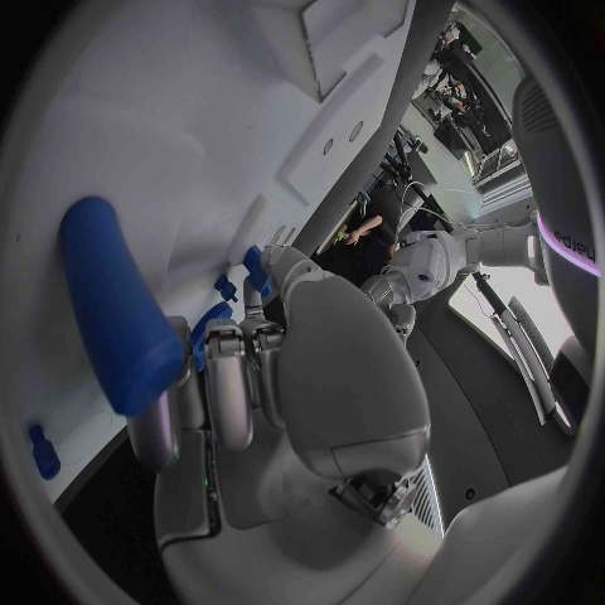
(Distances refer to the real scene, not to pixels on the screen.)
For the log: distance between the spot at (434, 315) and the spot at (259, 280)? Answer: Approximately 2700 mm
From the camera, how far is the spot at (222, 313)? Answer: Approximately 166 mm
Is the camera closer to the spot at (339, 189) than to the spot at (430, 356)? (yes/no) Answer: Yes
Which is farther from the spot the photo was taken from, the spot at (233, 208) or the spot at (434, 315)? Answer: The spot at (434, 315)
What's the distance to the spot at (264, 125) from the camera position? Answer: Approximately 63 mm
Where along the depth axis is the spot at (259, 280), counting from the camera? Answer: Approximately 134 mm
